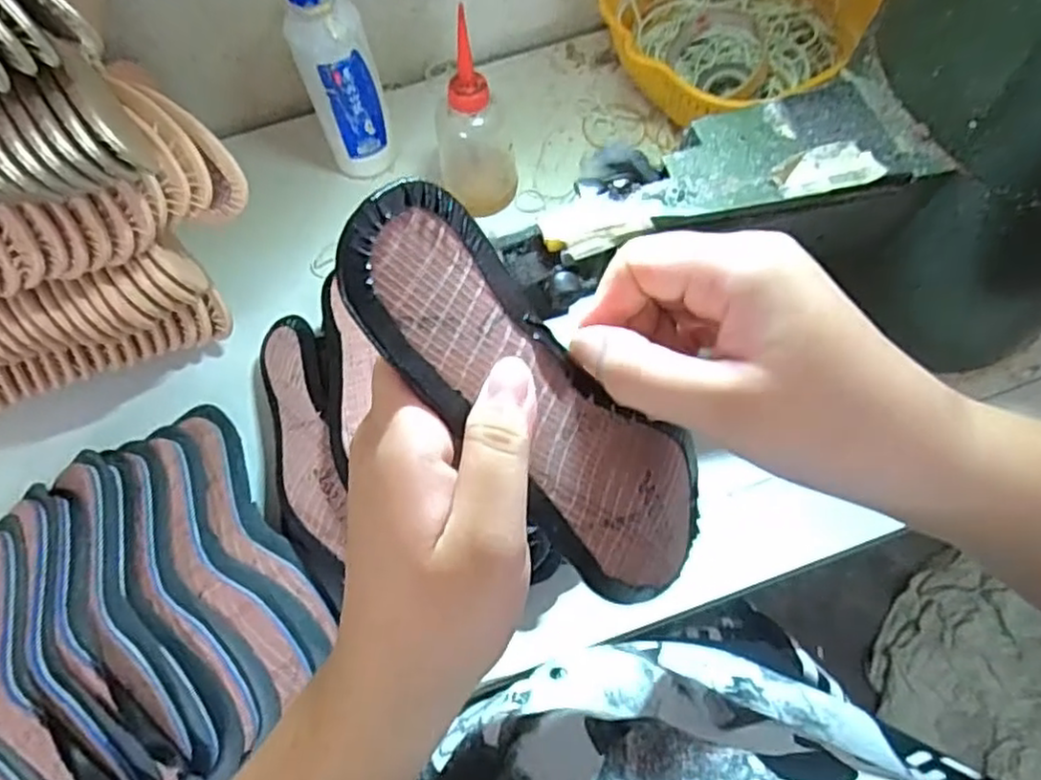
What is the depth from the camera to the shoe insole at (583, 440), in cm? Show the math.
Edge pixels: (359, 206), (685, 563)
Physical size parallel to the image plane ≈ 17.9 cm
Size in the image = √((685 − 359)² + (563 − 206)²) = 483 px
Focal length ≈ 700 px
Distance from the camera = focal length × physical size / size in the image = 700 × 17.9 / 483 = 25.9 cm
